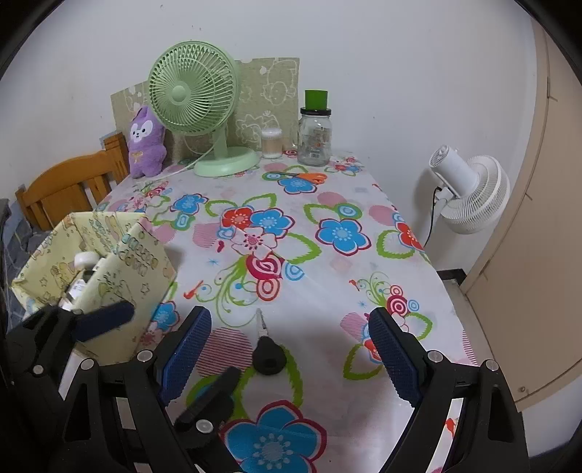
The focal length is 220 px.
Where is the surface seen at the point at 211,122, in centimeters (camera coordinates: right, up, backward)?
(-15.7, 25.9, -38.4)

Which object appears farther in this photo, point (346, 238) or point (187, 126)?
point (187, 126)

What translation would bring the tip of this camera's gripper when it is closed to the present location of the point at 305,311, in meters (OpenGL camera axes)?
(0.016, -0.029, -0.100)

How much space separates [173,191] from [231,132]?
26.9 centimetres

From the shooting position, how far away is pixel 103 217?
8.16 inches

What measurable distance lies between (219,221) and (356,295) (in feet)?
0.77

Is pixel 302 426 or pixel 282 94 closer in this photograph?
pixel 302 426

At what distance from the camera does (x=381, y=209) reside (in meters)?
0.38

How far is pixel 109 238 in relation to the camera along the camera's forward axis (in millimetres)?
225

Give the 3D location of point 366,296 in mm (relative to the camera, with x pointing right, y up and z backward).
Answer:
(88, -54, -241)

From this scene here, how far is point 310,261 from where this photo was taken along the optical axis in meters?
0.28

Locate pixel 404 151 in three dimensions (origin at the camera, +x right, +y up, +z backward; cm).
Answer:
(38.1, 32.1, -62.0)

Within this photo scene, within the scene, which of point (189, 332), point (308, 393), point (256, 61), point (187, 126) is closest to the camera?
point (189, 332)

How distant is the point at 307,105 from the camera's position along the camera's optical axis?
428mm

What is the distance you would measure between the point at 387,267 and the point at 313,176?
0.913 feet

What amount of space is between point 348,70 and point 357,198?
0.40m

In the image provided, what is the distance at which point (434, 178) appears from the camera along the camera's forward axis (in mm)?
675

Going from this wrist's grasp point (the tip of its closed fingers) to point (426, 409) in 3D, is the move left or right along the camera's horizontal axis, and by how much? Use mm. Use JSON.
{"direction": "right", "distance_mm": 39}

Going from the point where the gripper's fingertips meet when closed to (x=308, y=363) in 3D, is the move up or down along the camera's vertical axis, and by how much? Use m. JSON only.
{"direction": "down", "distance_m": 0.068}

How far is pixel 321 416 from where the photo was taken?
0.15m

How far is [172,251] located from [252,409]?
23.7 centimetres

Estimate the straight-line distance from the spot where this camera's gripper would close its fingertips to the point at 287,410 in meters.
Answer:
0.10

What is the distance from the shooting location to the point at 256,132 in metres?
0.58

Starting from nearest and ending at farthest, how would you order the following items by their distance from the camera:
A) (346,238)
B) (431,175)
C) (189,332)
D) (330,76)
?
(189,332) → (346,238) → (330,76) → (431,175)

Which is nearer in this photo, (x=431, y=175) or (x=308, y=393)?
(x=308, y=393)

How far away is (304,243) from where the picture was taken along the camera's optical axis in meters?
0.31

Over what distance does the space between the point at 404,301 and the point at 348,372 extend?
0.11 metres
